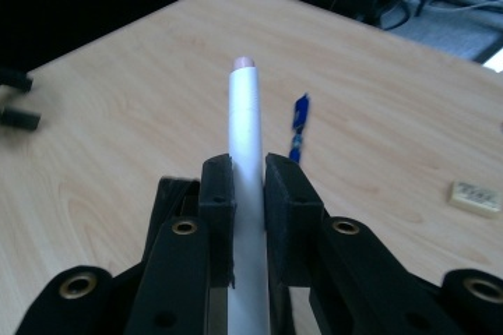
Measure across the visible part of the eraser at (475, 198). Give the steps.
Physical span ≈ 2.2 cm
Edges: (471, 211), (479, 188)
Span in pixels = √((479 - 471)² + (211 - 188)²) = 24 px
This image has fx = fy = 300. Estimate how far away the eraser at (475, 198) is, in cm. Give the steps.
Distance = focal length × physical span / span in pixels = 300 × 2.2 / 24 = 27.5 cm
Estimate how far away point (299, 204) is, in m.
0.070
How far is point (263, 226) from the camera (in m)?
0.092
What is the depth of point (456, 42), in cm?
134.3
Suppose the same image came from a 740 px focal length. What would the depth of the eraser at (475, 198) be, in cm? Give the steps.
Distance = focal length × physical span / span in pixels = 740 × 2.2 / 24 = 67.8 cm
